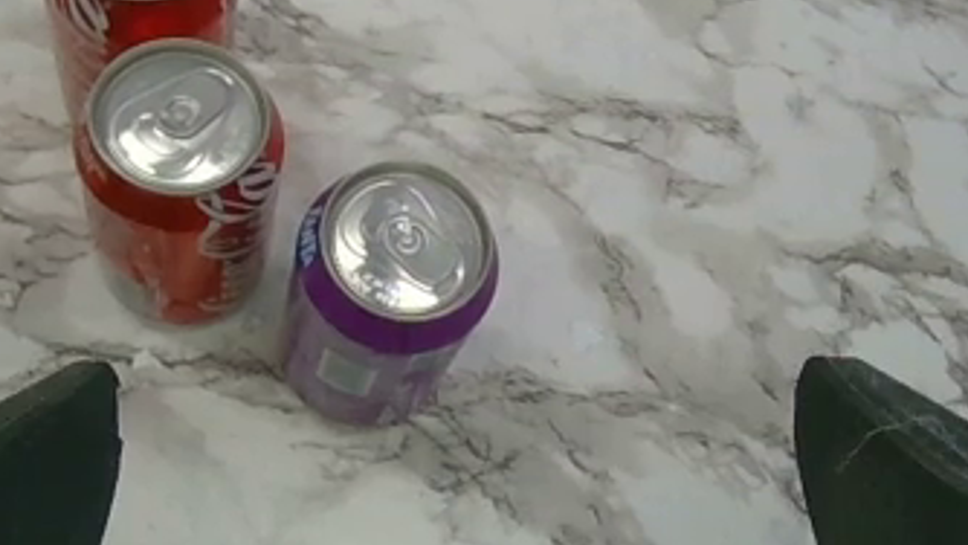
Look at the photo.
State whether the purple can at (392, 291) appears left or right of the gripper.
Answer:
left
